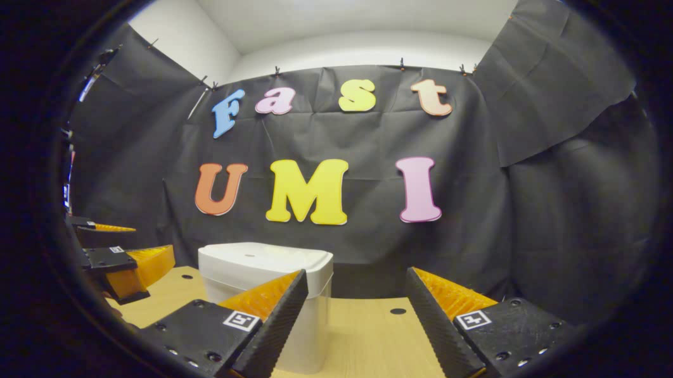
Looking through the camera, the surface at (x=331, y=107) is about 954 mm away.
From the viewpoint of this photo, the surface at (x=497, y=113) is 636 mm away.
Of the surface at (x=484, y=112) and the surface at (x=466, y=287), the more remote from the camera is the surface at (x=484, y=112).
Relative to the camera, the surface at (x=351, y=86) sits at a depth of 979 mm.
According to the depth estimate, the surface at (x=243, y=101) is 1045 mm from the camera.
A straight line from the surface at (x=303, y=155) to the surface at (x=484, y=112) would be 906 mm long.
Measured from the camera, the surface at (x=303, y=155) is 874 mm away.
